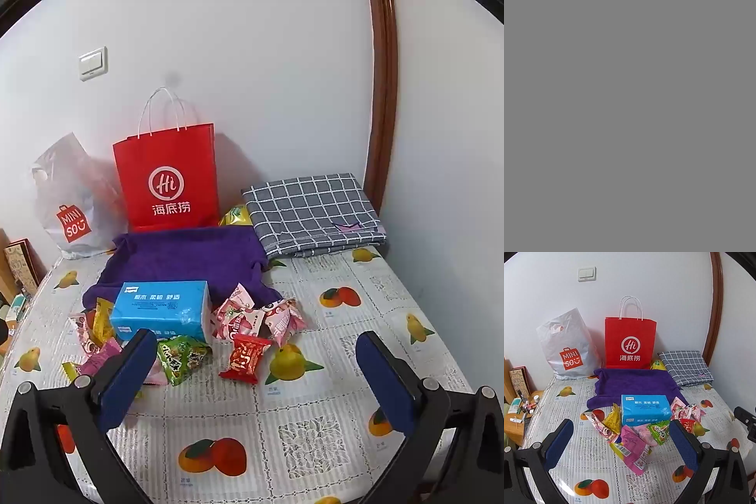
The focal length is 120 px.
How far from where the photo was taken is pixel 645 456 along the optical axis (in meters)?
0.228

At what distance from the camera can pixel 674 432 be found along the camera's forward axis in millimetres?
95

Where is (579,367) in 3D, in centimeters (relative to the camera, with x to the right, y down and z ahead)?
(-22.3, -4.8, 49.5)

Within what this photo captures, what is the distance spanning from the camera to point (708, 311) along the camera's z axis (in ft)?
1.919

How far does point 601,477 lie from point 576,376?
44.9cm

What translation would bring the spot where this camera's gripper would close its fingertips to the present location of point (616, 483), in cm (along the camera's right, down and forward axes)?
(-1.5, 20.3, 7.0)

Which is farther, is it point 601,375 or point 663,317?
point 663,317

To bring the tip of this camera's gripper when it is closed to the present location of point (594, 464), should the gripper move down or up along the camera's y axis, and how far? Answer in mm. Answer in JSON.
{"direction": "down", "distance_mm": 173}

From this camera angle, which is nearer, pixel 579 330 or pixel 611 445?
pixel 611 445

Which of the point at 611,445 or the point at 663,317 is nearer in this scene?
the point at 611,445

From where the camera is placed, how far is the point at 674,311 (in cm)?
57.9

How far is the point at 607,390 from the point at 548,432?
283 mm

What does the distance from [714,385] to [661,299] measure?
656 mm

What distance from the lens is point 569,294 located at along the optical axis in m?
0.432

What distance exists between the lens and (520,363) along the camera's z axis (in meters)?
0.546

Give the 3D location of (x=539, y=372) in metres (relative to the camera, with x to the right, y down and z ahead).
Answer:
(-0.591, -0.048, 0.625)

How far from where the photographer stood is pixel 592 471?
21.4 centimetres

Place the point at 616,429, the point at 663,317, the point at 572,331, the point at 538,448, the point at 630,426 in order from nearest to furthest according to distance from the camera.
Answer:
the point at 538,448 < the point at 616,429 < the point at 630,426 < the point at 572,331 < the point at 663,317

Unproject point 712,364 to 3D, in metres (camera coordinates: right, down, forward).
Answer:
(0.599, -0.106, 0.715)

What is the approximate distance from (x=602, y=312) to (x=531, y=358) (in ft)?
1.727

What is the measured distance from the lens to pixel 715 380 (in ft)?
2.273

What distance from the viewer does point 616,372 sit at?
57.0 centimetres

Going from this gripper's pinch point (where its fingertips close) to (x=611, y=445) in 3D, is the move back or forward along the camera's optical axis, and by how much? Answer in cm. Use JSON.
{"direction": "forward", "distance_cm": 9.9}

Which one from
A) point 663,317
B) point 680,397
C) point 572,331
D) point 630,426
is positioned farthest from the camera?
point 663,317

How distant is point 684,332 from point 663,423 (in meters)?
0.588

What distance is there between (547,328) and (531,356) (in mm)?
351

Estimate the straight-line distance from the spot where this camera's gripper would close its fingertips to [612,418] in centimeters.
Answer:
21.1
